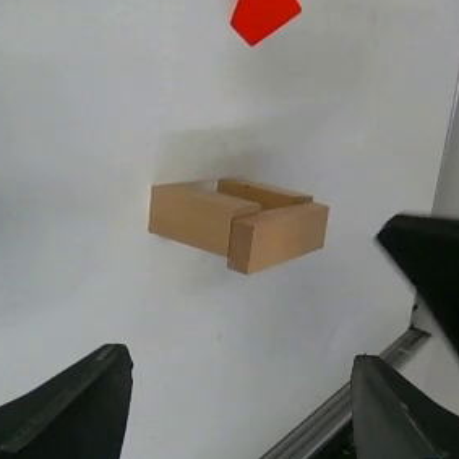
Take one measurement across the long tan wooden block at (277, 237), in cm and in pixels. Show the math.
Physical span ~ 2.7 cm
Endpoints: (272, 209), (283, 261)
Apparent span = sqrt((283 - 272)**2 + (261 - 209)**2) = 53 px
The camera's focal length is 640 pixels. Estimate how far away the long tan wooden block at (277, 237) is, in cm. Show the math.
Distance = focal length * physical span / apparent span = 640 * 2.7 / 53 = 32.6 cm
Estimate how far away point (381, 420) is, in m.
0.106
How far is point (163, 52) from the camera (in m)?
0.298
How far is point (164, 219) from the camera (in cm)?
31.8
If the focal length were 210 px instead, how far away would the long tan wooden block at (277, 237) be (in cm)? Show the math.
Distance = focal length * physical span / apparent span = 210 * 2.7 / 53 = 10.7 cm
